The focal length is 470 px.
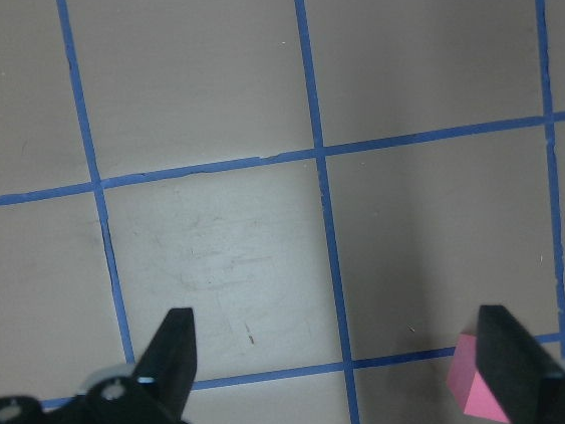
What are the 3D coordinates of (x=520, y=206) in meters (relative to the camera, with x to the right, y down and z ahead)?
(0.251, -0.006, 0.486)

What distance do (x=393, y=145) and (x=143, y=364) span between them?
0.41 meters

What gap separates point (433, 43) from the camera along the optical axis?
46.6cm

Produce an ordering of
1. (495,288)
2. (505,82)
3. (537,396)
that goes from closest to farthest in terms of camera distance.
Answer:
(537,396) < (505,82) < (495,288)

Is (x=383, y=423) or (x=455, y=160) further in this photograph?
(x=383, y=423)

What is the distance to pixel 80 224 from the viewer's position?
510 mm

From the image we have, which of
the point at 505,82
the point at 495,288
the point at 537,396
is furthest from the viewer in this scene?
the point at 495,288

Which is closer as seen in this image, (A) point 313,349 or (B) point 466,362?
(B) point 466,362

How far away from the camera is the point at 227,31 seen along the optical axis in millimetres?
473

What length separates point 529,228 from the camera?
1.604 feet

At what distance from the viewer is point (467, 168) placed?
1.583 feet

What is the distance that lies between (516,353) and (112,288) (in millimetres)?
473

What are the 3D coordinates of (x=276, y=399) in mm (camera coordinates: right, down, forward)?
(-7, 209, 530)

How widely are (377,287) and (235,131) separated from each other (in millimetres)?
226

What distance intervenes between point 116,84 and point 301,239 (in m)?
0.25

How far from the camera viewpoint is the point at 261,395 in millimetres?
530

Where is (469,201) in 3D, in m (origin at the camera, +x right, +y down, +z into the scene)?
(0.197, -0.011, 0.487)

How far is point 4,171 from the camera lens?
1.655 feet

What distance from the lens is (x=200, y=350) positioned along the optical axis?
0.53 m

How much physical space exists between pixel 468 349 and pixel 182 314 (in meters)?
0.43

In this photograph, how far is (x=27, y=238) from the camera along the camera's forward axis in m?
0.51

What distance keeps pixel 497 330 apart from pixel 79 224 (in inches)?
18.55
